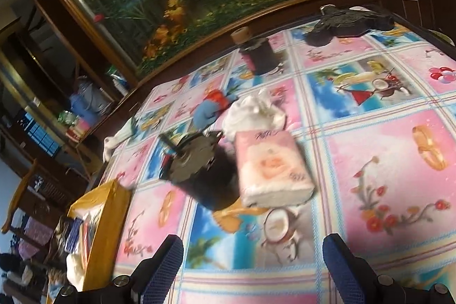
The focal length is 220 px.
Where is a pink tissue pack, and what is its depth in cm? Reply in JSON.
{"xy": [273, 177], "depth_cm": 16.1}
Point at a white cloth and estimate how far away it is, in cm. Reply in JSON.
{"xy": [252, 112], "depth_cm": 21.8}
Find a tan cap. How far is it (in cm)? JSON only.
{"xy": [242, 35], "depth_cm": 30.2}
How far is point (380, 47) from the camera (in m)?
0.251
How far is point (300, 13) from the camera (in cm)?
87.7
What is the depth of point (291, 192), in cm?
16.1
